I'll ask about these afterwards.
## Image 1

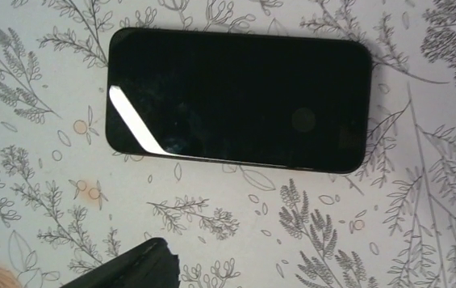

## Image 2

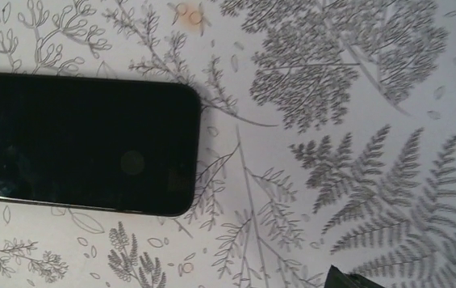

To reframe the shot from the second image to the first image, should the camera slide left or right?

Left.

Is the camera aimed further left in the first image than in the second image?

Yes.

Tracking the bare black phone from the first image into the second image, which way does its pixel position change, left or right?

Left.

